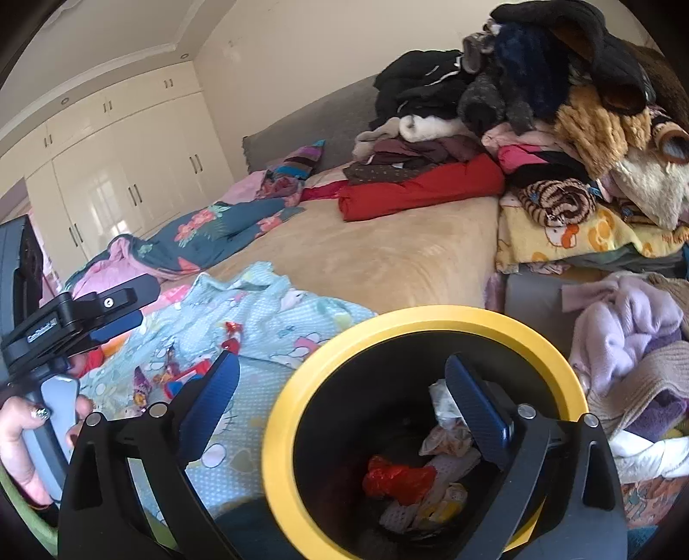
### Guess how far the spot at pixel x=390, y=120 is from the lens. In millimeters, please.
788mm

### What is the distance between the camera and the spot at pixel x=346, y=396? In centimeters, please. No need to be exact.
27cm

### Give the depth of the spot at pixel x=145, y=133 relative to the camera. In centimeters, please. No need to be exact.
193cm

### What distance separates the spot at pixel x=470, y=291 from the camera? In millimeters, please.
547mm

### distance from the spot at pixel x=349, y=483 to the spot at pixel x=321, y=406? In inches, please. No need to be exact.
6in

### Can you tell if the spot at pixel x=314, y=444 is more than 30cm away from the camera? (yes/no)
No

